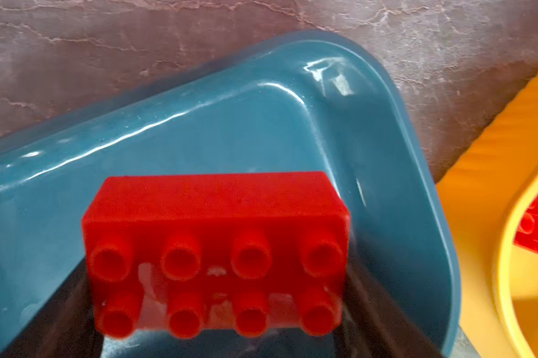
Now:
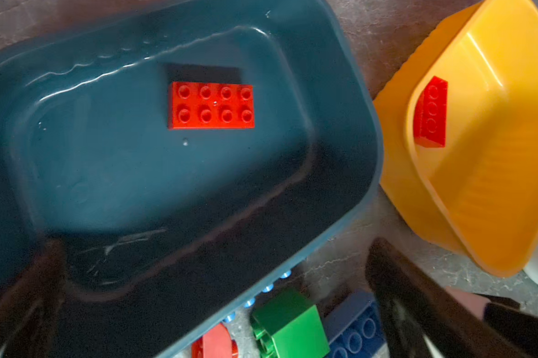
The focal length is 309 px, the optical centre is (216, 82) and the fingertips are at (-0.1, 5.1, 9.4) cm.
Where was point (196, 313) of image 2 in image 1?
out of view
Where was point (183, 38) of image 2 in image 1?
[179, 108]
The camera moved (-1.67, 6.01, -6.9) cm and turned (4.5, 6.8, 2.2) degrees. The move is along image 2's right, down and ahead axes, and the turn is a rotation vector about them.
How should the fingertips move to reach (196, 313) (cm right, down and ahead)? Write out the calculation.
Match in image 1: out of view, so can't triangulate
Depth by eye ≈ 16.7 cm
Right of the camera ≈ -1.1 cm
Down from the camera ≈ 11.7 cm
Offset = (right, down, depth) − fingertips = (-1.1, 11.7, 16.7) − (-0.1, 5.1, 9.4) = (-1.0, 6.6, 7.3) cm
Between the fingers? no
